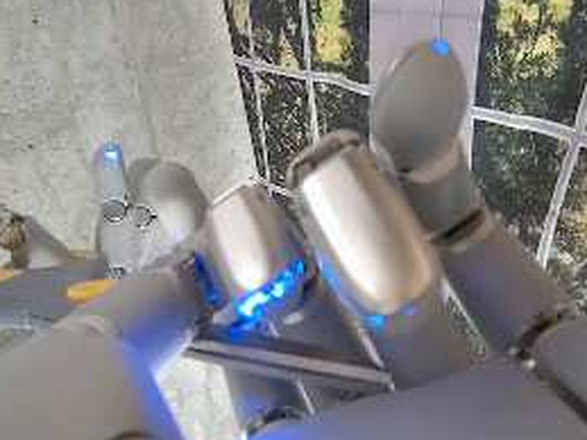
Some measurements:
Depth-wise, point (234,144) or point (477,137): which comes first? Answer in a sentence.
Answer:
Pretty sure it's point (477,137).
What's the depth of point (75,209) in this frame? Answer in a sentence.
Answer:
That's 83.9 cm.
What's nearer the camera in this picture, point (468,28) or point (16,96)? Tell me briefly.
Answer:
Should be point (468,28).
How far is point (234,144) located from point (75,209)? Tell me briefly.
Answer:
roughly 31.2 cm
